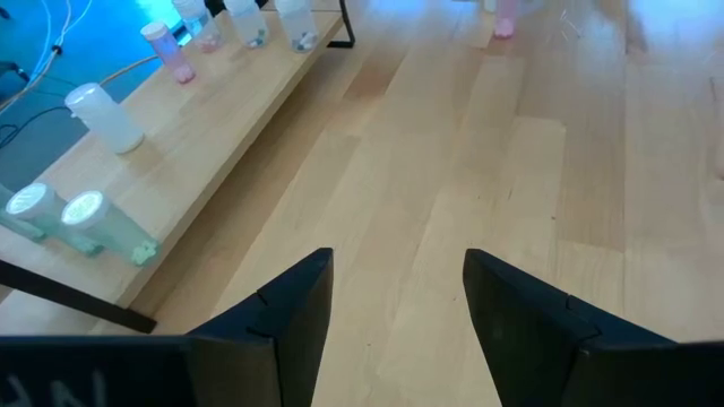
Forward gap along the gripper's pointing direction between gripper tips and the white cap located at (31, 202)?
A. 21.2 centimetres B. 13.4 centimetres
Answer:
B.
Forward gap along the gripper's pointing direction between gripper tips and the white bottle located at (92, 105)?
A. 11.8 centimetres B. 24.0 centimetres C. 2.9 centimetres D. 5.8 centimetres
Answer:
B.
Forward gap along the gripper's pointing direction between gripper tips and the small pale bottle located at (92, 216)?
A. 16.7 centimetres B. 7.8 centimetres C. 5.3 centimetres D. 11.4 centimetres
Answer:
D.
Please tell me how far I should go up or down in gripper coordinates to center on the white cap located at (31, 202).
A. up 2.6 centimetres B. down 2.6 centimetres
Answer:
B.
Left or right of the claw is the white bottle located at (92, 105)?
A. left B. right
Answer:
A.
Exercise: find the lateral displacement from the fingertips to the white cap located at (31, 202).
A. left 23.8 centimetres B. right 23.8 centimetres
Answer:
A.
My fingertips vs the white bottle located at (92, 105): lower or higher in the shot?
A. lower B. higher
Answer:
A.
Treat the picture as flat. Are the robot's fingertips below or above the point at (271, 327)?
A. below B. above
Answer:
B.
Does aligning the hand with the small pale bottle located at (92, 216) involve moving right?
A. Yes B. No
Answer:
B.
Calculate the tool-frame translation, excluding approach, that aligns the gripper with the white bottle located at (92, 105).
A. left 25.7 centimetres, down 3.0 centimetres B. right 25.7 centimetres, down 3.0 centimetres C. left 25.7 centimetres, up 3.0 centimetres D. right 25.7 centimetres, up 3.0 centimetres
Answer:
C.
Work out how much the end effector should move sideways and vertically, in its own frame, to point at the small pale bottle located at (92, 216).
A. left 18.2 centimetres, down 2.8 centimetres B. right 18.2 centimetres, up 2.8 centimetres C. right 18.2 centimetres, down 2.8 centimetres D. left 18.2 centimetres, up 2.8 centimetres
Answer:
A.
